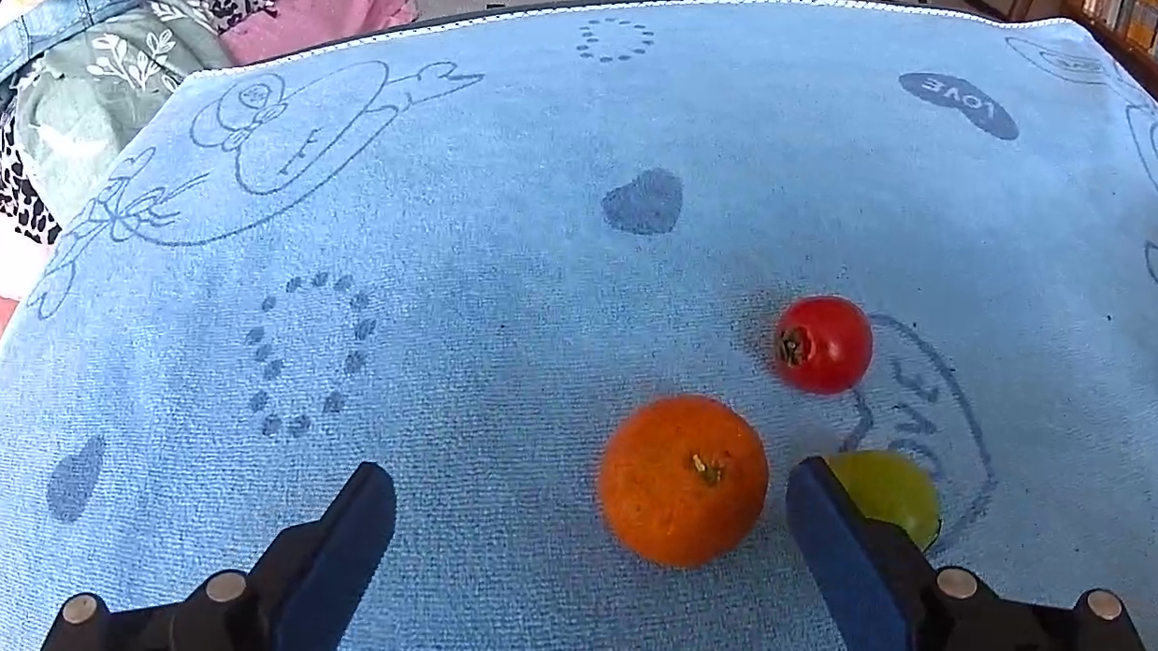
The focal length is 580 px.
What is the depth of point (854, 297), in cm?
18.0
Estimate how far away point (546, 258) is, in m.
0.20
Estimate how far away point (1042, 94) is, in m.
0.27
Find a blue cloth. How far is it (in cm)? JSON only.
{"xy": [427, 253], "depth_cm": 19.8}
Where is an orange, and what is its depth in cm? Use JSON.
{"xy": [682, 476], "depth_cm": 11.4}
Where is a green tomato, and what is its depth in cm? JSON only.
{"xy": [885, 484], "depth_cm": 11.6}
